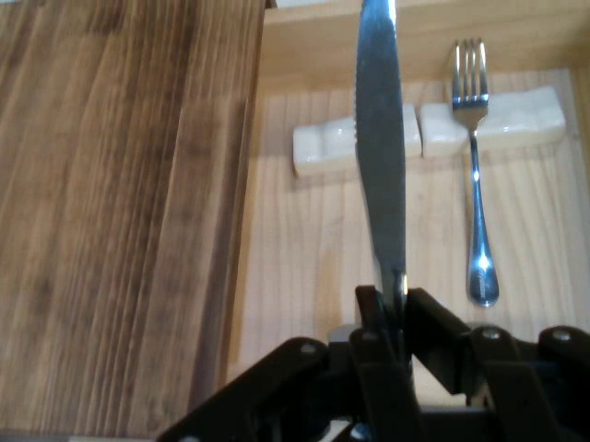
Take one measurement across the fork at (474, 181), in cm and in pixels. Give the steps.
Physical size ~ 20.5 cm
Endpoints: (467, 41), (481, 305)
Apparent size = sqrt((481 - 467)**2 + (305 - 41)**2) = 264 px
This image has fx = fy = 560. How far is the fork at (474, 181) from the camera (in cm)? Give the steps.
Distance = focal length * physical size / apparent size = 560 * 20.5 / 264 = 43.5 cm
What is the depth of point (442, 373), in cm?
15.0
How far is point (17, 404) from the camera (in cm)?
33.6
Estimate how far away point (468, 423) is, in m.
0.105
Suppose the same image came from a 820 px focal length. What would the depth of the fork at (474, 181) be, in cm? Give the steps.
Distance = focal length * physical size / apparent size = 820 * 20.5 / 264 = 63.7 cm
